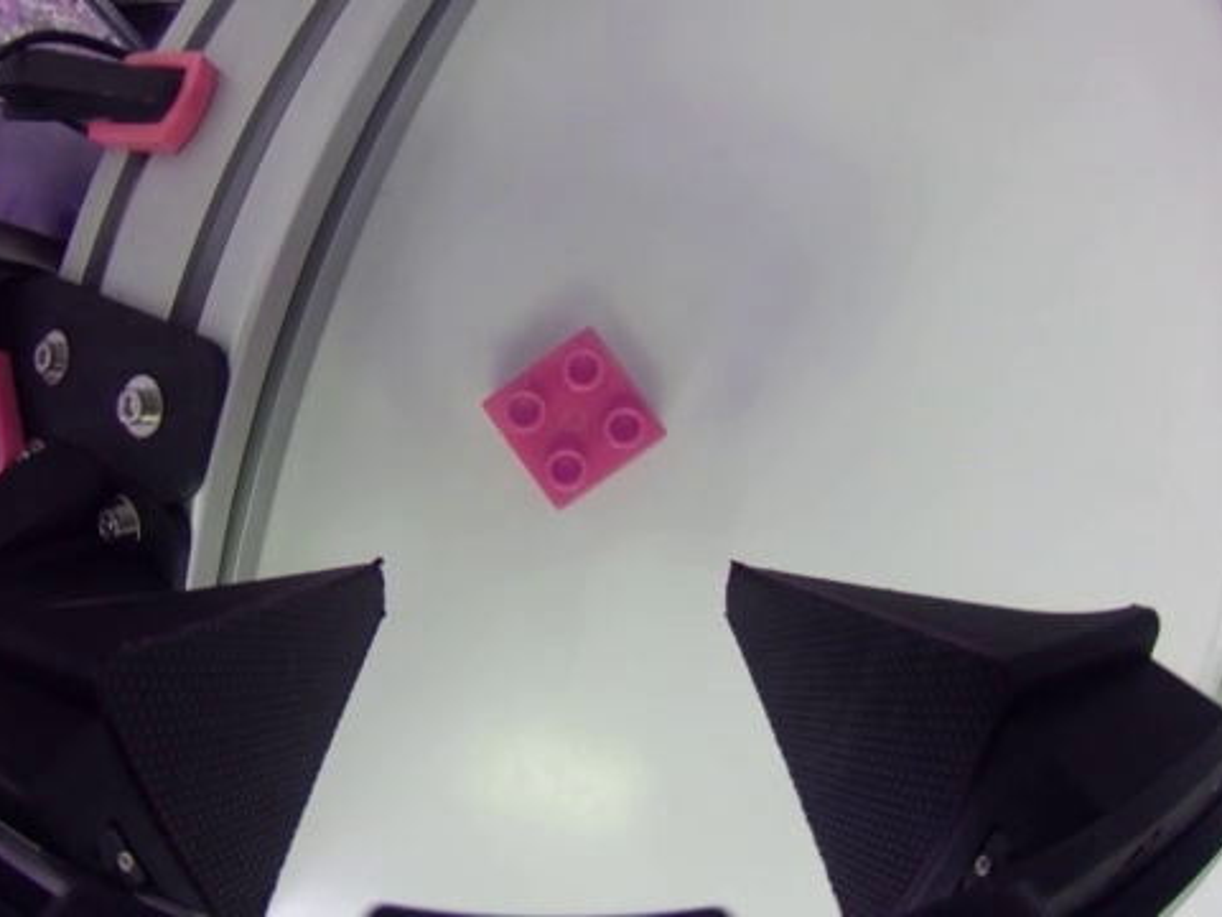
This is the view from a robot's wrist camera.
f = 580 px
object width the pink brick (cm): 3.1
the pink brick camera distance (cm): 13.5
